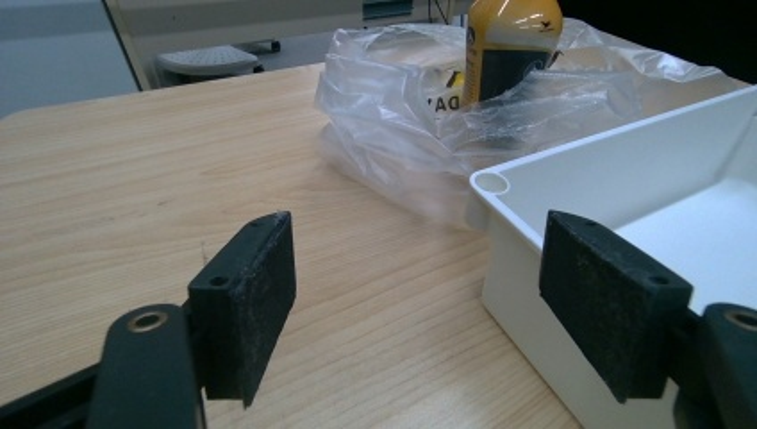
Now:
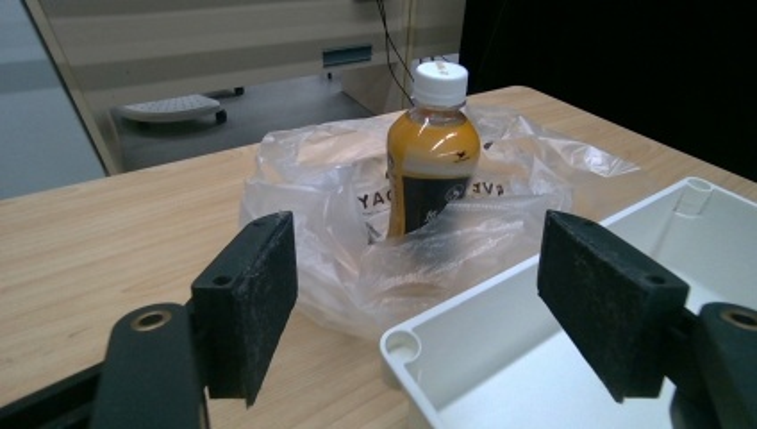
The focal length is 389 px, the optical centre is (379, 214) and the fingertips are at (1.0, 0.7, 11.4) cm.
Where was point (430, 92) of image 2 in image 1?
out of view
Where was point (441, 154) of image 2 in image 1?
[526, 25]
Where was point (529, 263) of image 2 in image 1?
[612, 133]
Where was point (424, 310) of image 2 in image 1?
[510, 159]
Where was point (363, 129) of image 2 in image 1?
[429, 33]
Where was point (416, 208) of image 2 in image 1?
[493, 82]
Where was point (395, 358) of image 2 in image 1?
[485, 191]
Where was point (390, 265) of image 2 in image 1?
[471, 125]
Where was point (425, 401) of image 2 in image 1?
[520, 221]
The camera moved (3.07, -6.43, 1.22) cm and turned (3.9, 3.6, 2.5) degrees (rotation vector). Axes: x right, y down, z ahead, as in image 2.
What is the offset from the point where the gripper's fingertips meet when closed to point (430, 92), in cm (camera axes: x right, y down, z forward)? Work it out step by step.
Match in image 1: out of view, so can't triangulate
Depth by eye ≈ 21.2 cm
Right of the camera = (x - centre x) * depth / focal length = (430 - 379) * 21.2 / 389 = 2.8 cm
Down from the camera = (y - centre y) * depth / focal length = (92 - 214) * 21.2 / 389 = -6.6 cm
From the fingertips = (right, down, depth) - fingertips = (2.8, -6.6, 21.2) - (1.0, 0.7, 11.4) = (1.8, -7.3, 9.8) cm
Between the fingers? no
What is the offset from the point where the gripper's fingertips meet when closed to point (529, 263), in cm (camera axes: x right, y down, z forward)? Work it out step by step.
Match in image 1: (612, 133)
Lens distortion: small
With the camera's turn undone = (612, 133) rotated by (-3.9, -3.6, -2.5) degrees = (574, 153)
Parallax in y = 153 - 263 = -110 px
Pixels from centre = 153 - 214 = -61 px
Depth = (focal length * move down - pixels from centre * move ahead) / parallax = (389 * (-6.43) - (-61) * 1.22) / (-110) = (-2501.27 - (-74.42)) / (-110) = -2426.85 / (-110) = 22.1 cm
Right of the camera = (x - centre x) * depth / focal length = (529 - 379) * 22.1 / 389 = 8.5 cm
Down from the camera = (y - centre y) * depth / focal length = (263 - 214) * 22.1 / 389 = 2.8 cm
From the fingertips = (right, down, depth) - fingertips = (8.5, 2.8, 22.1) - (1.0, 0.7, 11.4) = (7.5, 2.1, 10.7) cm
Between the fingers? no
